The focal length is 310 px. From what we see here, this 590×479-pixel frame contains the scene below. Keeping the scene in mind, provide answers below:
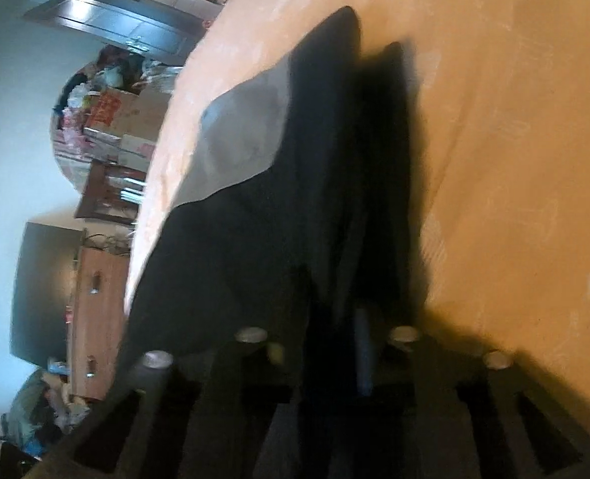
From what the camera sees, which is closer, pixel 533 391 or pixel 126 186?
pixel 533 391

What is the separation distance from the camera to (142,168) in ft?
5.651

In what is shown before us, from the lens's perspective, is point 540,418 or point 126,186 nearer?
point 540,418

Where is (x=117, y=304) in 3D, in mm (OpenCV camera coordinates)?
(-911, 358, 1363)

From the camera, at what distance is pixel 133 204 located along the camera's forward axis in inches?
68.67

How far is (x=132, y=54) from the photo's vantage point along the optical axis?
5.689 feet

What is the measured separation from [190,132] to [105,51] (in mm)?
2090

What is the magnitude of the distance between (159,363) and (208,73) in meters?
0.577

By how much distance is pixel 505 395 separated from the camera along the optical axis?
5.2cm

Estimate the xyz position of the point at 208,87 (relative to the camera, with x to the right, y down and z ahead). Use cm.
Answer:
(-15.8, -25.8, 47.1)

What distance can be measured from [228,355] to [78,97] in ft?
7.125

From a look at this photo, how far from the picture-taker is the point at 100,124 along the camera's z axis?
4.917ft

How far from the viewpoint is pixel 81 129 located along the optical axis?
4.774ft

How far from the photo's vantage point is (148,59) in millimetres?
1774

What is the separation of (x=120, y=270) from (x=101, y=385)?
62.8cm

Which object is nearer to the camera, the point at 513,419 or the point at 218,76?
the point at 513,419

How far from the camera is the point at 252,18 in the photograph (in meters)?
0.358

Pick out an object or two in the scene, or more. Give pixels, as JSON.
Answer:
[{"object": "grey panel", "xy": [240, 135]}]
